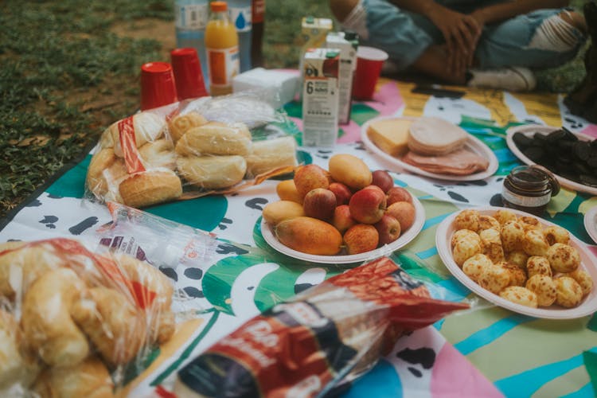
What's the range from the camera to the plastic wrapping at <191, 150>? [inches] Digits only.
40.0
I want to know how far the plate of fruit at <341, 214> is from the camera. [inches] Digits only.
35.2
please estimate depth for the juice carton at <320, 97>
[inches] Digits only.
44.7
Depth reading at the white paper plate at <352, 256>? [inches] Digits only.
34.4
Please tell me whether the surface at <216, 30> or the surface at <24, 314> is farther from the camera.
surface at <216, 30>
